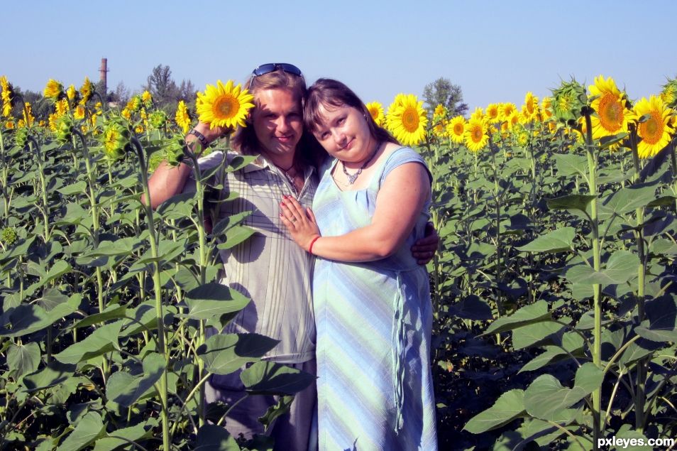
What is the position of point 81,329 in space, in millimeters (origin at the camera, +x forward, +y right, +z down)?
(3574, -1284, 522)

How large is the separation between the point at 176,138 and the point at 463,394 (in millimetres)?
1768

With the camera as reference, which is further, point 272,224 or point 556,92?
point 272,224

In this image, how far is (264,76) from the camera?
8.34 feet

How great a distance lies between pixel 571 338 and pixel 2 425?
1997mm

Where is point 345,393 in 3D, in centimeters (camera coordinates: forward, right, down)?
(231, 2, 54)

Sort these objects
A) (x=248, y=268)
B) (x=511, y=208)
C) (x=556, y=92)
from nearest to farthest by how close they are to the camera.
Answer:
(x=556, y=92)
(x=248, y=268)
(x=511, y=208)

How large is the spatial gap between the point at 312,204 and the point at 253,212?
213 mm

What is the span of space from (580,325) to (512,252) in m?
2.61

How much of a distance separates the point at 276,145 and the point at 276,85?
208mm

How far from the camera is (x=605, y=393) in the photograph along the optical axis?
3303mm

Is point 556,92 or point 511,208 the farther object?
point 511,208

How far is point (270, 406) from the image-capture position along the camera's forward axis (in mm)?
2193

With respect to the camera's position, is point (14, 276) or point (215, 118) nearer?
point (215, 118)

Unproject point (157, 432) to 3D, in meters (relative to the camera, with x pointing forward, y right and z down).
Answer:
(2.78, -0.71, 0.80)

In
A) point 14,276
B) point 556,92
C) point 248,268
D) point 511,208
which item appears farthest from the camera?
point 511,208

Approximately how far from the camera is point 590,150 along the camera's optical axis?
1986mm

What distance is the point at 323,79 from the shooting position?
248 centimetres

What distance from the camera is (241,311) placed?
2406 millimetres

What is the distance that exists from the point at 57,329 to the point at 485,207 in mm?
2946

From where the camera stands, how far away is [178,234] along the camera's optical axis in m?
3.47

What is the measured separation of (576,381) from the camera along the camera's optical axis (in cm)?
193

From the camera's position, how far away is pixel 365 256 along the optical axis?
2242 millimetres
